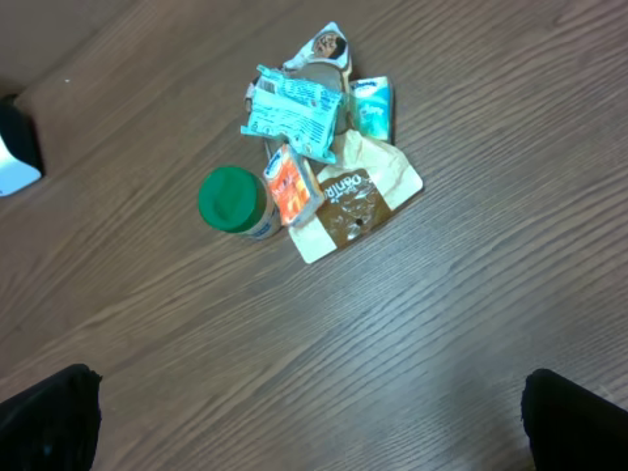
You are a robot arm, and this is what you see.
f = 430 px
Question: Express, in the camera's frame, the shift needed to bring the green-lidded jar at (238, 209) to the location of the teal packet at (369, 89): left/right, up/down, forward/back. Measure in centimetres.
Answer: right 13.2, then up 13.0, then forward 3.6

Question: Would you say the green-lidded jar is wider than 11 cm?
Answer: no

